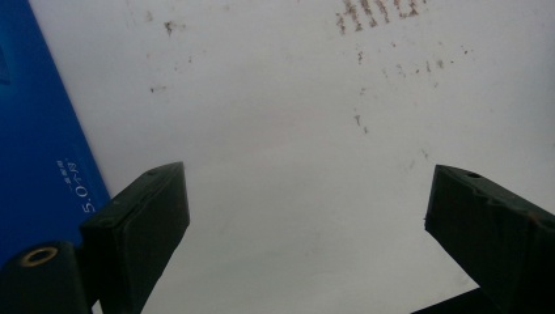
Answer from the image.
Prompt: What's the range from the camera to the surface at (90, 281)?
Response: 0.063 metres

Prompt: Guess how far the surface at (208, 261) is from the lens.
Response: 0.203 metres

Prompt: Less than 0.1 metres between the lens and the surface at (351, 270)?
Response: no

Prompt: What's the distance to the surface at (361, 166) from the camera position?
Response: 0.212 metres

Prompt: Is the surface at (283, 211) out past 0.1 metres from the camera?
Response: yes

